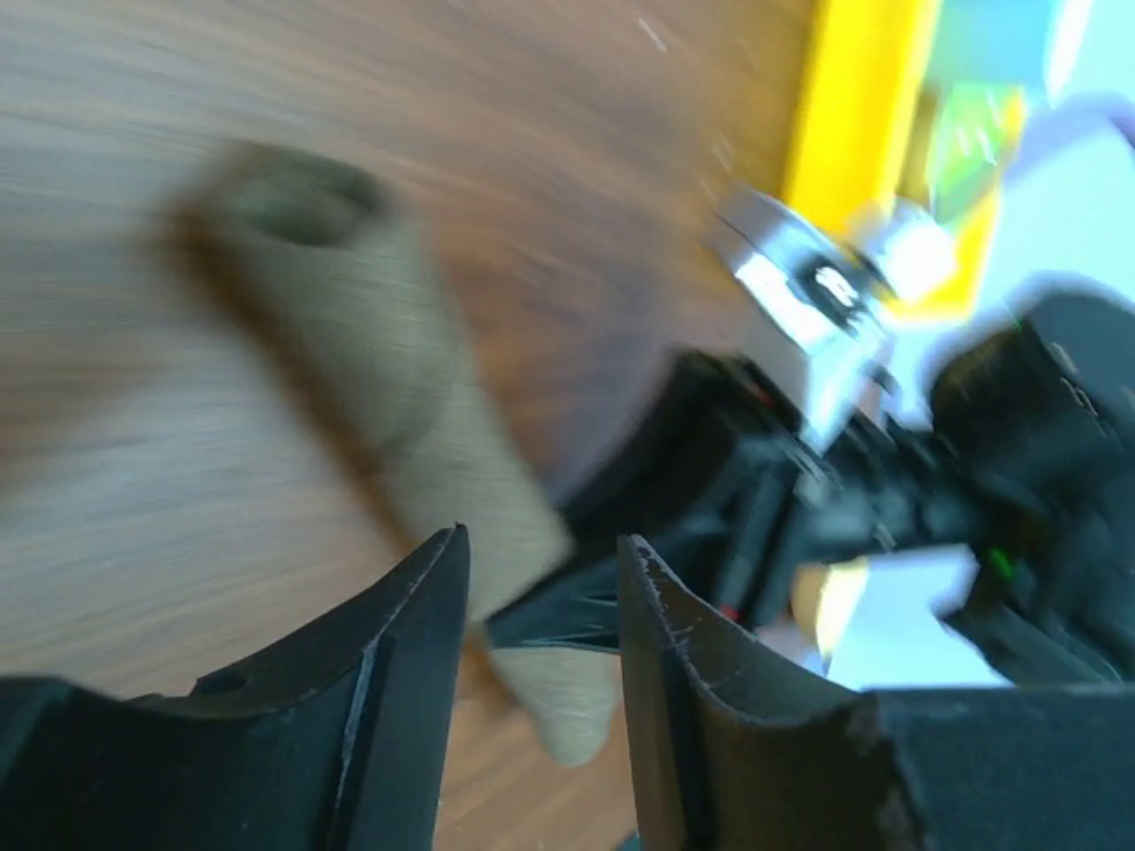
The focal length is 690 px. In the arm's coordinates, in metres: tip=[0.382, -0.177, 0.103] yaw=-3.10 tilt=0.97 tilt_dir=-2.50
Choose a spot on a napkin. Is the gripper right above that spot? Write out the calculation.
Napkin: pixel (382, 355)
Spot straight below the gripper: (306, 444)
Gap right in the picture ≈ 0.019 m
Gap up in the picture ≈ 0.025 m
Picture right, in the arm's axes = (cos(yaw), sin(yaw)) = (cos(-3.10), sin(-3.10)) = (-0.999, -0.042)
Picture up, in the arm's axes = (-sin(yaw), cos(yaw)) = (0.042, -0.999)
Move = gap right · picture right + gap up · picture up = 0.019 · (-0.999, -0.042) + 0.025 · (0.042, -0.999) = (-0.018, -0.026) m
Target = tip + move = (0.382, -0.177) + (-0.018, -0.026) = (0.364, -0.203) m
Distance to move = √((-0.018)² + (-0.026)²) = 0.032 m
Lined up (within 0.02 m)? 0.032 ≥ 0.02, so no
